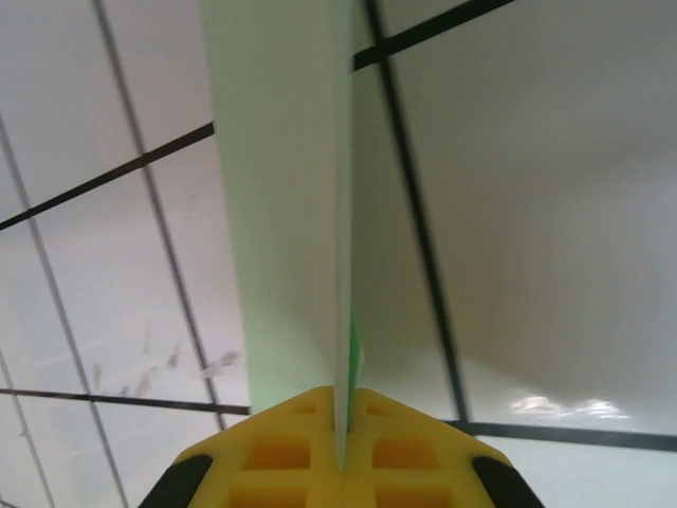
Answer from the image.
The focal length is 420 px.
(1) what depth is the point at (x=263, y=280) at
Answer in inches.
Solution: 5.4 in.
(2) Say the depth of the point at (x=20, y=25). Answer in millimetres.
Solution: 177 mm.
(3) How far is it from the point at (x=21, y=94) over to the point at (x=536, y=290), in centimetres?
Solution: 22.7 cm.
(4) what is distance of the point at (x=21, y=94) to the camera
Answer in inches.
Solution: 7.4 in.
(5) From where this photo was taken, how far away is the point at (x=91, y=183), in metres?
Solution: 0.177 m.
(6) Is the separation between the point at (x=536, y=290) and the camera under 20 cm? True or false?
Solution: True.
